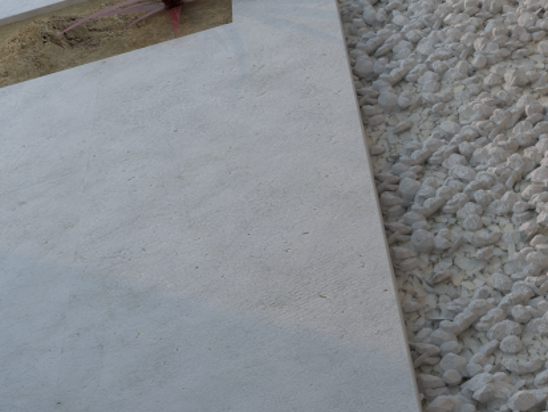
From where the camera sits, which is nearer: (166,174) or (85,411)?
(85,411)

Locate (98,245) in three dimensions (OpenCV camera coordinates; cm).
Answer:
(-44, 10, 297)

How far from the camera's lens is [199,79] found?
353 centimetres

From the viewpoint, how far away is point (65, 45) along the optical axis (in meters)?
3.97

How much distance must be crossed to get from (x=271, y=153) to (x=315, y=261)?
19.8 inches

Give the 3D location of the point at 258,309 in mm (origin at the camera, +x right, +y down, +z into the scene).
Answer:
(-35, 229, 2594)

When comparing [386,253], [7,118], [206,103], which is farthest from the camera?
[7,118]

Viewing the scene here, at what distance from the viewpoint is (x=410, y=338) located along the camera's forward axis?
2.55 m

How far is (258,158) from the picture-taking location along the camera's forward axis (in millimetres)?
3085

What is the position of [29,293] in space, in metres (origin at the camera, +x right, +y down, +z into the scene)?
(-0.60, 0.22, 2.89)

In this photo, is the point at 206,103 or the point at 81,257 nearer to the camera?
the point at 81,257

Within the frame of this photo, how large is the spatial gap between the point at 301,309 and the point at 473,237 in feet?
1.51

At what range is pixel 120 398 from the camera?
249 centimetres

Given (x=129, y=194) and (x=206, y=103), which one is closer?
(x=129, y=194)

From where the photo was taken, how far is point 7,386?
2.63 metres

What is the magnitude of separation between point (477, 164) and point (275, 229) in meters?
0.57

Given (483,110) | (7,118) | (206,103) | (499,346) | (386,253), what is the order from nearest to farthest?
(499,346)
(386,253)
(483,110)
(206,103)
(7,118)

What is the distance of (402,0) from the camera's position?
378 cm

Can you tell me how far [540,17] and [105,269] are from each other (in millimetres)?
1502

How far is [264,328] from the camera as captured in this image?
2.53 meters

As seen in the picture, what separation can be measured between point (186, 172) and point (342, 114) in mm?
443

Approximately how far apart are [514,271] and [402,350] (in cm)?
41

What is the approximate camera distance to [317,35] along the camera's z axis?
3537 mm
